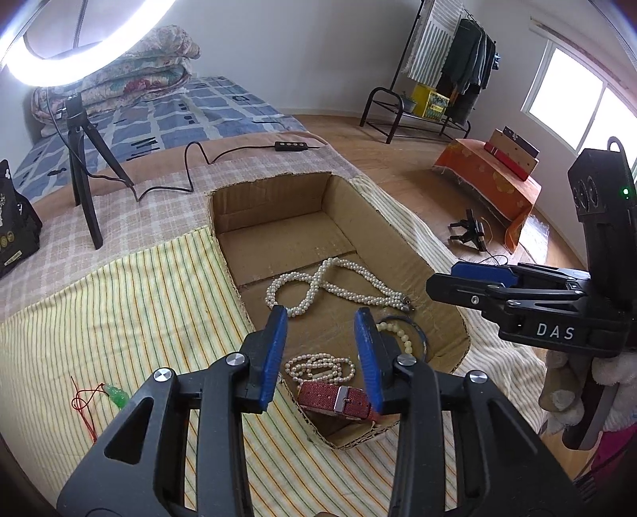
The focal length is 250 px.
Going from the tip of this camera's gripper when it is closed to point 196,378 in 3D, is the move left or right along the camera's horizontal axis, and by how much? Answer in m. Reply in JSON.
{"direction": "left", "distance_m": 0.043}

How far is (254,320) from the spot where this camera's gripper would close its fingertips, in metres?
0.11

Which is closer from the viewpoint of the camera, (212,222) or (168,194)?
(212,222)

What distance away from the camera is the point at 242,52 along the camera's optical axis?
1057 mm

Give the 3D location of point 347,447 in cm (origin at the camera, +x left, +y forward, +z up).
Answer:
(-1.7, 11.1, -11.8)

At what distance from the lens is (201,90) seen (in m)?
0.81

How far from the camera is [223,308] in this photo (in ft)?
0.71

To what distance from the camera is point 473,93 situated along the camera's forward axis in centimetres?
155.4

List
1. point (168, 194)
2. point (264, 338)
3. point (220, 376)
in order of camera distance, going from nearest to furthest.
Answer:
point (220, 376)
point (264, 338)
point (168, 194)

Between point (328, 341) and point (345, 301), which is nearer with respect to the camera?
point (328, 341)

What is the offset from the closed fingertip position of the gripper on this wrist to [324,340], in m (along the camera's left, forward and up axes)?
(-0.005, 0.086, -0.048)

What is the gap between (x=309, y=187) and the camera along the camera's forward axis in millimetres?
301

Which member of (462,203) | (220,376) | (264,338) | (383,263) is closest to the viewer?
(220,376)

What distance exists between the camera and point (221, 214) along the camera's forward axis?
255mm

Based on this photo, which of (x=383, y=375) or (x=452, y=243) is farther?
(x=452, y=243)

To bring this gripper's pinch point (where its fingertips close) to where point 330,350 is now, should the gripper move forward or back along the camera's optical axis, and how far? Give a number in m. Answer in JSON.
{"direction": "forward", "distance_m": 0.080}

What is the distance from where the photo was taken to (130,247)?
0.23 metres

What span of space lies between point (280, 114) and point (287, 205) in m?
0.53

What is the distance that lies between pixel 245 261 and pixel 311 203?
0.12m

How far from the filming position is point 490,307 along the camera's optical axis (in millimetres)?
107

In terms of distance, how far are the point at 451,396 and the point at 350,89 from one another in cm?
211.7

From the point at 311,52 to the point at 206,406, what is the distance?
72.93 inches

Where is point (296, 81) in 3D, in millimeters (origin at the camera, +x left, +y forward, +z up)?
(158, 1414, 1182)

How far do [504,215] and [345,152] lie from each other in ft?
3.43

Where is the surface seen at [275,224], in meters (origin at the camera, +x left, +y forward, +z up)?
(0.055, 0.301, 0.033)

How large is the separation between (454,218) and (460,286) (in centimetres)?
118.1

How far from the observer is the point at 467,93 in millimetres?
1587
